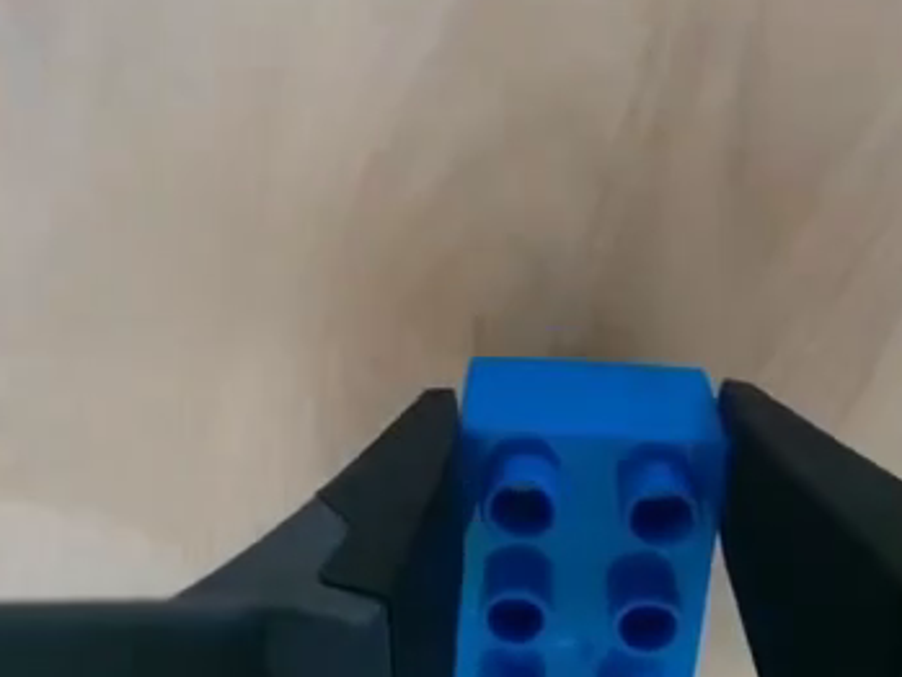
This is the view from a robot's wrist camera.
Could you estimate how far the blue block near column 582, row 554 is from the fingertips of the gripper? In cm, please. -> About 1.7 centimetres
